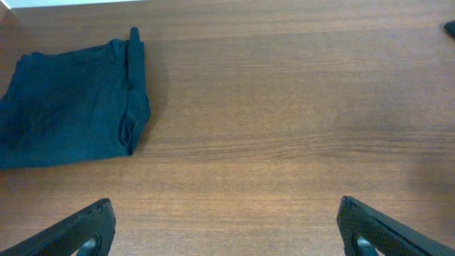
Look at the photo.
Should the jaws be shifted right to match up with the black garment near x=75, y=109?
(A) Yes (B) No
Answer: (B) No
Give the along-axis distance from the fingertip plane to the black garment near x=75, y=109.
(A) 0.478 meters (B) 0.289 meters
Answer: (B) 0.289 meters
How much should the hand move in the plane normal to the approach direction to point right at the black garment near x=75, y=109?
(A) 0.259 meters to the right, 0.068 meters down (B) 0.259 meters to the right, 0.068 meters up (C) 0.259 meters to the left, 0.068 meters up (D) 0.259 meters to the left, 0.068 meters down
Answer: (D) 0.259 meters to the left, 0.068 meters down
